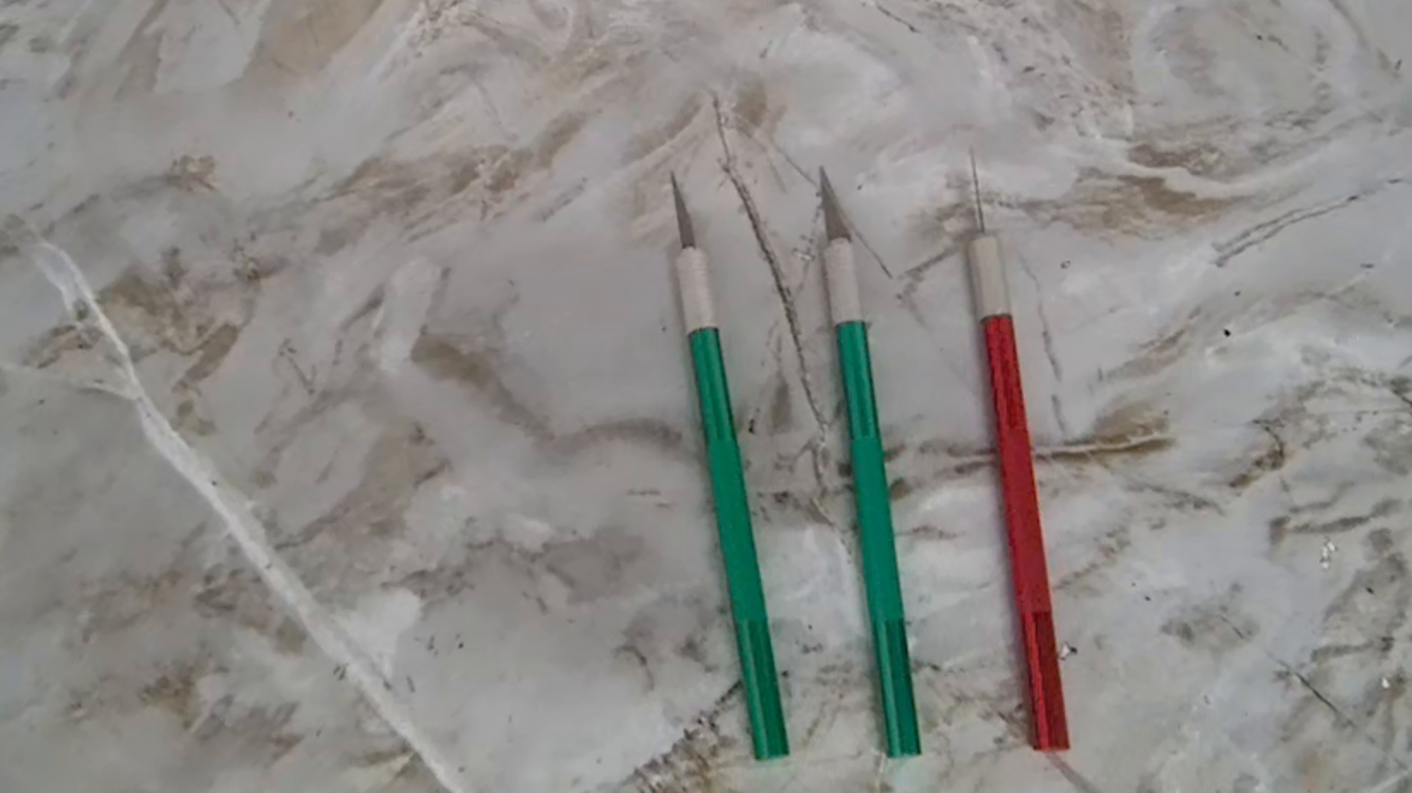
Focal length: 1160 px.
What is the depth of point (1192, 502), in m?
0.268
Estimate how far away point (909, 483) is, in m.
0.272
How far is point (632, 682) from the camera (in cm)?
25.9
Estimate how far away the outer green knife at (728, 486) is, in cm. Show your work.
Actual span ≈ 13.4 cm
Edges: (679, 178), (773, 760)
Span in pixels = √((773 − 679)² + (760 − 178)²) = 590 px
Distance from the camera = focal length × actual span / span in pixels = 1160 × 13.4 / 590 = 26.3 cm
